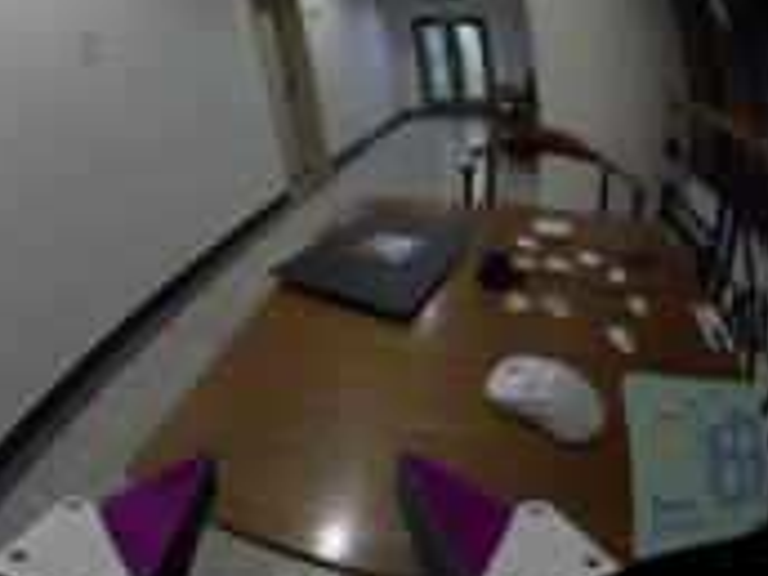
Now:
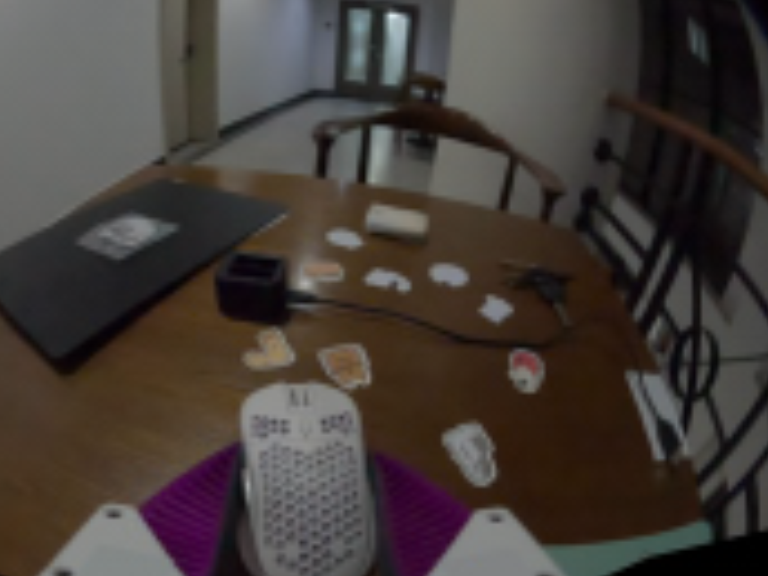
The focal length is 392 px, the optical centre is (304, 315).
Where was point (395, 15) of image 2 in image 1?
[464, 28]
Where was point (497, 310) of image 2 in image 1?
[618, 275]
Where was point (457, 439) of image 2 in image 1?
[613, 333]
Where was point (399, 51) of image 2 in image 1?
[476, 63]
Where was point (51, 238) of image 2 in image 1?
[326, 251]
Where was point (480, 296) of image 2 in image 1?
[608, 269]
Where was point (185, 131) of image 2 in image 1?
[299, 164]
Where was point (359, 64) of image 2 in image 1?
[442, 81]
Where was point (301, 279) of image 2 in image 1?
[516, 265]
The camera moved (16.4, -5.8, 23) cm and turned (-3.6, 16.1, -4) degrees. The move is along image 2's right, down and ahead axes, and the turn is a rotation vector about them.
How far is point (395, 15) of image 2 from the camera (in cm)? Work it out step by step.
Match in image 1: (464, 28)
Lens distortion: too large to triangulate
Depth by eye ≈ 490.1 cm
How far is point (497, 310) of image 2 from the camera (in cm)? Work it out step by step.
Match in image 1: (618, 275)
Lens distortion: too large to triangulate
Depth by eye ≈ 32.6 cm
